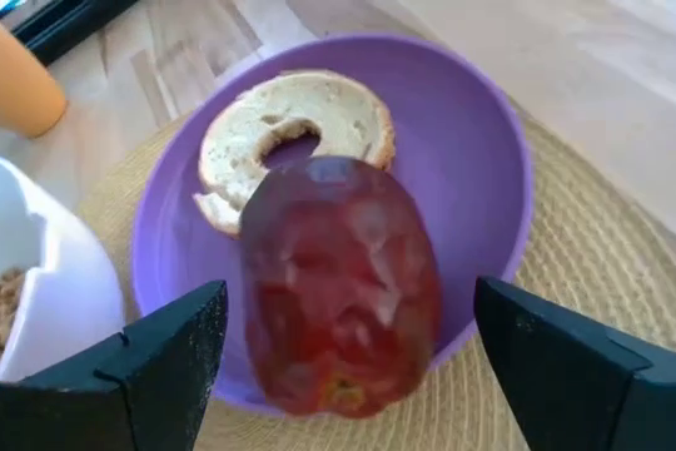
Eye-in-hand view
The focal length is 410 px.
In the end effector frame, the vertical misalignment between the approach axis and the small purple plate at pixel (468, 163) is 1.8 cm up.
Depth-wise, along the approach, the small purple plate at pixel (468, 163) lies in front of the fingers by 8.5 cm.
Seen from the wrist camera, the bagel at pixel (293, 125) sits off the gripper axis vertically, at 2.9 cm up.
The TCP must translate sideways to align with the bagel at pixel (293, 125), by 2.2 cm to the left.
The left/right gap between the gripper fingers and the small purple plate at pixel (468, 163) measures 5.9 cm to the right.
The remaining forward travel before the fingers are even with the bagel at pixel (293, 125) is 13.3 cm.
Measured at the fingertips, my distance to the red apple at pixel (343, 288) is 0.4 cm.
